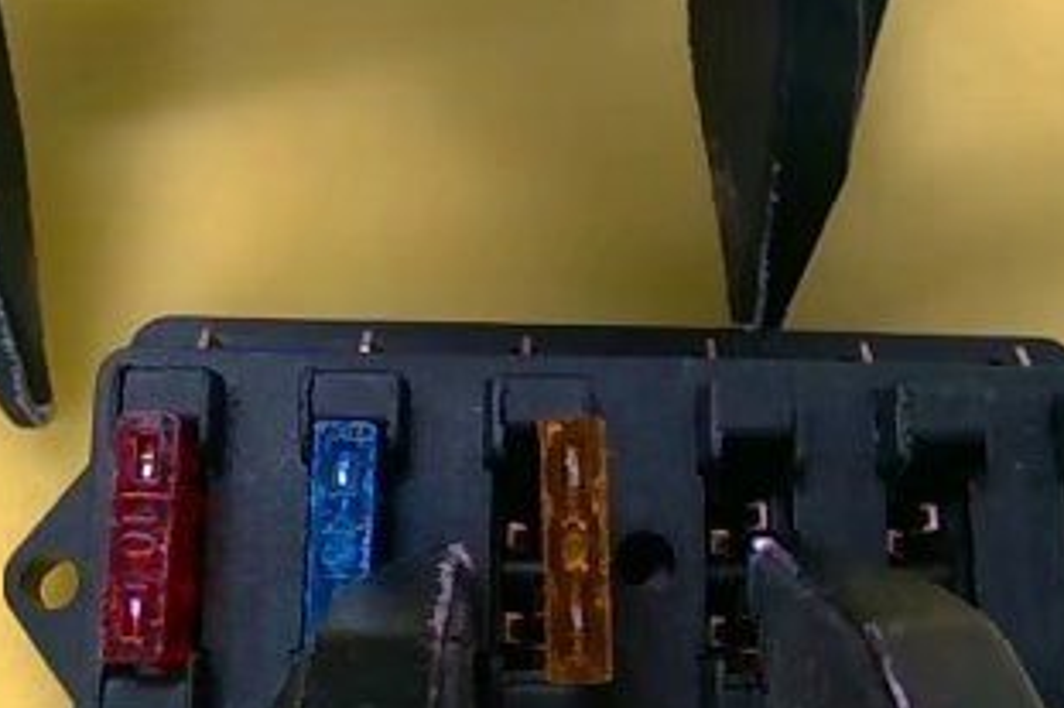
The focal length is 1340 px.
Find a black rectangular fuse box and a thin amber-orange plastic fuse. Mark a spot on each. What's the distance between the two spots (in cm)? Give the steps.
Black rectangular fuse box: pixel (993, 466), depth: about 11.7 cm
Thin amber-orange plastic fuse: pixel (576, 460), depth: about 11.0 cm
Gap across the image: about 3.7 cm
Depth gap = 11.7 - 11.0 = 0.7 cm
Straight-line distance = sqrt(gap across the image^2 + depth gap^2) = sqrt(3.7^2 + 0.7^2) = 3.8 cm
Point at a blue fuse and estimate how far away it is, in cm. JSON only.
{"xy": [347, 442], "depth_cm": 11.3}
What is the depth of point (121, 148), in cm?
14.1
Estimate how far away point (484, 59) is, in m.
0.144
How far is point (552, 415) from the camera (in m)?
0.115
